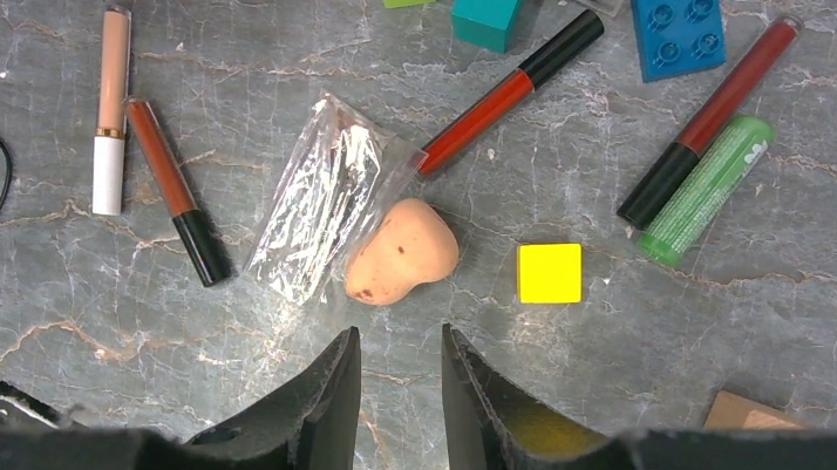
<question>If I push the green tube at pixel column 730, row 158 from its left side, will it move toward the centre or away from the centre of the photo?</question>
<answer>Away from the centre.</answer>
<question>To wedge a folded napkin into the gap between the green tube at pixel column 730, row 158 and the white cap at pixel column 109, row 147, which side of the green tube at pixel column 730, row 158 should it go against, from the camera's view: left or right?</question>
<answer>Left.</answer>
<question>Scanning the picture right to left like Arabic text, which would you reach first, the yellow block at pixel column 548, row 260 or the white cap at pixel column 109, row 147?</question>
<answer>The yellow block.</answer>
<question>If y counts upward from the bottom of the image, does max(y of the red tube at pixel column 509, row 93, y of the yellow block at pixel column 548, row 260) equal the y of the red tube at pixel column 509, row 93?</question>
<answer>Yes.</answer>
<question>Would it be wrong to say the gripper is to the right of the yellow block at pixel column 548, row 260 in the wrist camera image?</question>
<answer>Yes.</answer>
